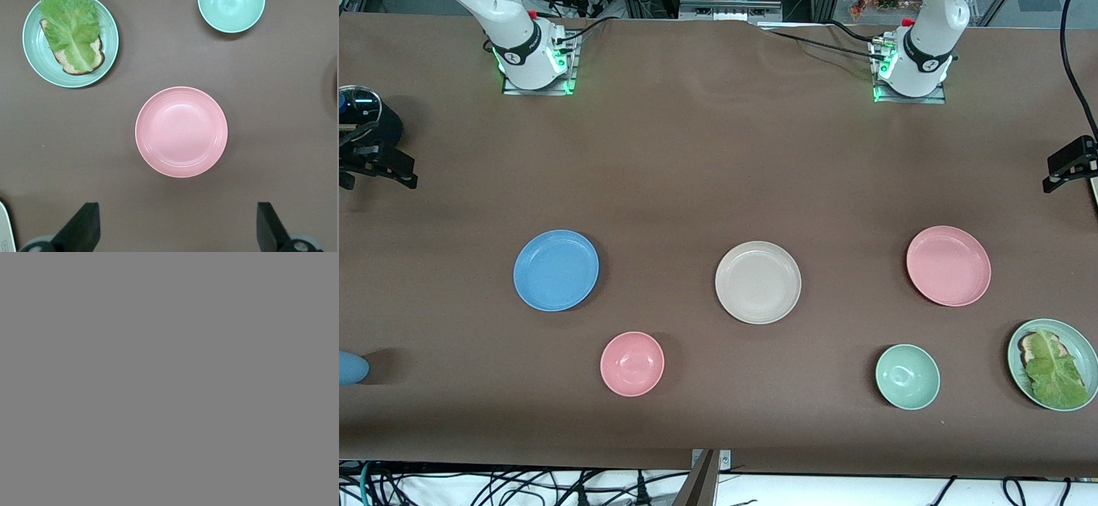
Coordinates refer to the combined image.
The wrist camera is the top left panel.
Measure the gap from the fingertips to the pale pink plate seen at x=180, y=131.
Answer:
0.42 m
